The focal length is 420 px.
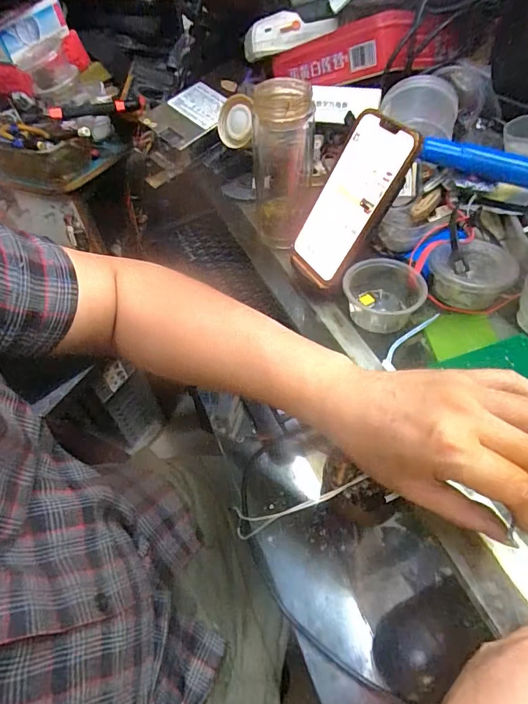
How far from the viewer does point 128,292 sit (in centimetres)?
35.4

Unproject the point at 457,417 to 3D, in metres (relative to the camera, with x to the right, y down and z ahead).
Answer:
(0.115, 0.038, 0.263)

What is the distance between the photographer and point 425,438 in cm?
26.1

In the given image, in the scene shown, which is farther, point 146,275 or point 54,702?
point 146,275

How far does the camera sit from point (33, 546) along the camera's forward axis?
0.31 m

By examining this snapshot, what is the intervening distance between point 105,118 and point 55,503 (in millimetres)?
621

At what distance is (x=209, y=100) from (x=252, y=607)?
71.5cm

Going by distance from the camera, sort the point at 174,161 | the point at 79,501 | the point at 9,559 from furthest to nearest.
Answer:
the point at 174,161 > the point at 79,501 > the point at 9,559

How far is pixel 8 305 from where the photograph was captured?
0.28m

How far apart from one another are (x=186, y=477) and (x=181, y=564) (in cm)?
11.4

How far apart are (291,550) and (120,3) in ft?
3.20

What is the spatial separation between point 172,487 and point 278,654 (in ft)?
0.71

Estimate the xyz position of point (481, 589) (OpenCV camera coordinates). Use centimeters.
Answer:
(14.8, 16.1, 31.1)

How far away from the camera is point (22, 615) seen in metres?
0.27

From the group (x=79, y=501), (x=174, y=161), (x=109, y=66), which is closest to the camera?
(x=79, y=501)

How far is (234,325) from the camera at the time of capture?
34.8 centimetres

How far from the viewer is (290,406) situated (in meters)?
0.33

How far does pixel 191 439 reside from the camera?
4.239 ft

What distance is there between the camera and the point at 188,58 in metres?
0.76

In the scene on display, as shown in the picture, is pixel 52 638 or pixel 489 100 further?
pixel 489 100

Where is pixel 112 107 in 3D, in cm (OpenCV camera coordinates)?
(-24.7, -39.8, 65.3)

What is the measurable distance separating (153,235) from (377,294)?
0.46 metres

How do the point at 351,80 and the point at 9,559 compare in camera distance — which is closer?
the point at 9,559
